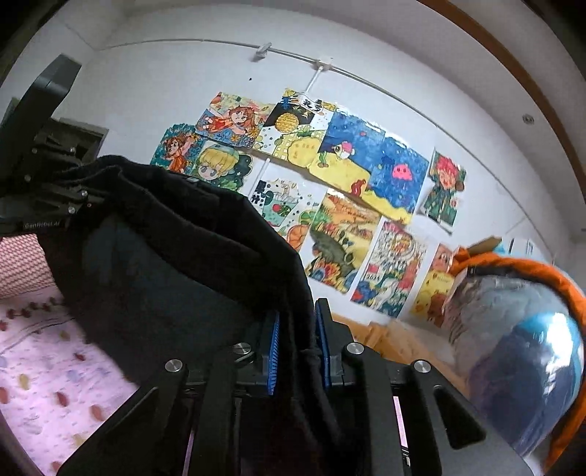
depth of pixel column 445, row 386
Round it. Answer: 5cm
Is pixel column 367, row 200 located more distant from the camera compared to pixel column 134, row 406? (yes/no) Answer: yes
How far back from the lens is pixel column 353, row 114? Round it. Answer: 86cm
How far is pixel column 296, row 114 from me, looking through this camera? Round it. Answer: 85cm
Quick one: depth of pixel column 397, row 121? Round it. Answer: 87cm
